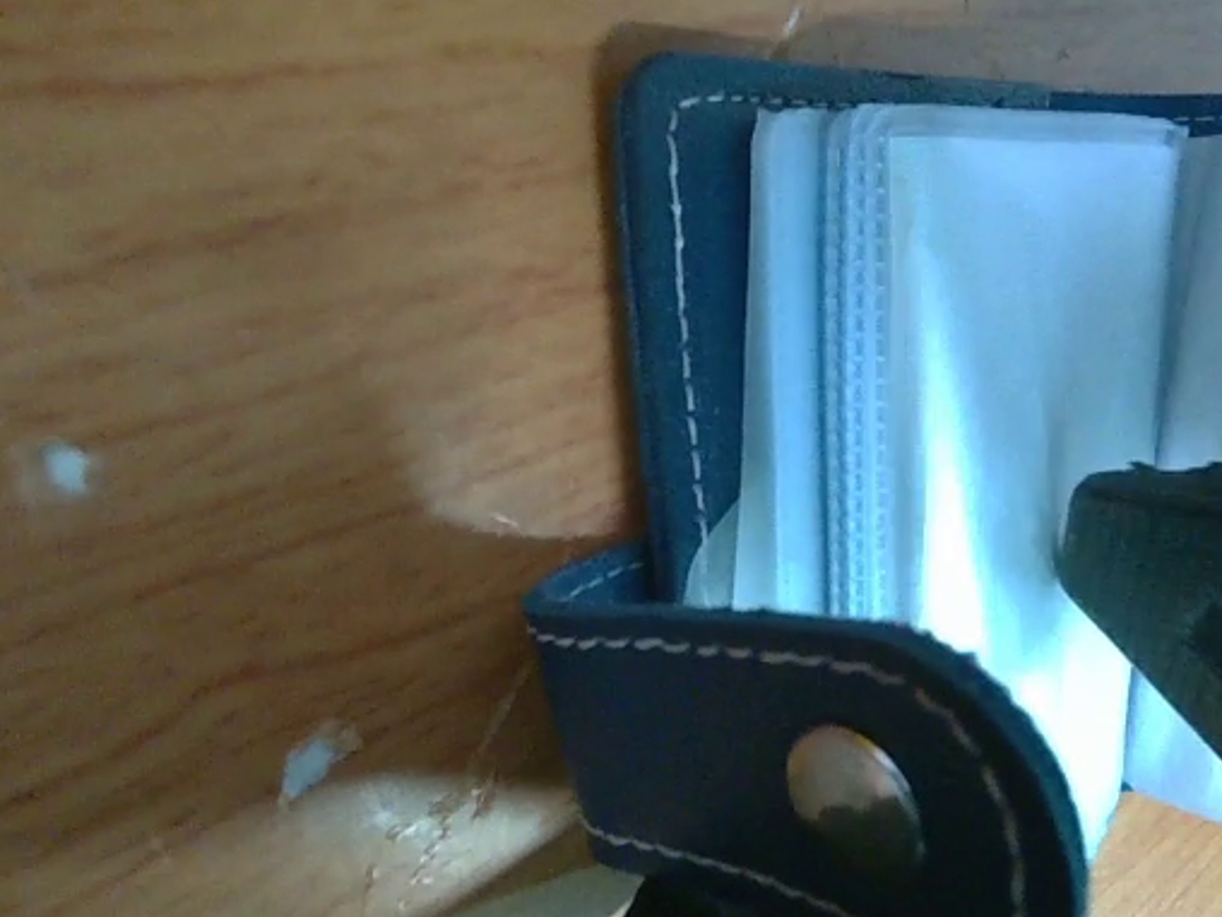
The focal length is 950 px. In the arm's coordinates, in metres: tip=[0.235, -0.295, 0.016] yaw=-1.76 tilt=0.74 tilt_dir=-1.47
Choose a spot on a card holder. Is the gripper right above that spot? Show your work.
Card holder: pixel (684, 706)
Going straight down, the gripper lands at: (713, 802)
Gap right in the image ≈ -0.019 m
Gap up in the image ≈ 0.027 m
Image right, in the arm's axes = (cos(yaw), sin(yaw)) = (cos(-1.76), sin(-1.76)) = (-0.188, -0.982)
Image up, in the arm's axes = (-sin(yaw), cos(yaw)) = (0.982, -0.188)
Move = gap right × image right + gap up × image up = -0.019 × (-0.188, -0.982) + 0.027 × (0.982, -0.188) = (0.030, 0.014) m
Target = tip + move = (0.235, -0.295) + (0.030, 0.014) = (0.265, -0.281) m
Length of the move = √(0.030² + 0.014²) = 0.033 m
Lined up (within 0.02 m)? 0.033 ≥ 0.02, so no
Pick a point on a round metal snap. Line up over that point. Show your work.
Round metal snap: pixel (850, 790)
Going straight down, the gripper lands at: (713, 802)
Gap right in the image ≈ -0.018 m, after correcting for the viewing angle (in raw pixels, the point is right of the landing spot)
Gap up in the image ≈ 0.025 m
Image right, in the arm's axes = (cos(yaw), sin(yaw)) = (cos(-1.76), sin(-1.76)) = (-0.188, -0.982)
Image up, in the arm's axes = (-sin(yaw), cos(yaw)) = (0.982, -0.188)
Move = gap right × image right + gap up × image up = -0.018 × (-0.188, -0.982) + 0.025 × (0.982, -0.188) = (0.028, 0.013) m
Target = tip + move = (0.235, -0.295) + (0.028, 0.013) = (0.263, -0.282) m
Length of the move = √(0.028² + 0.013²) = 0.031 m
Lined up before the move (within 0.02 m)? 0.031 ≥ 0.02, so no
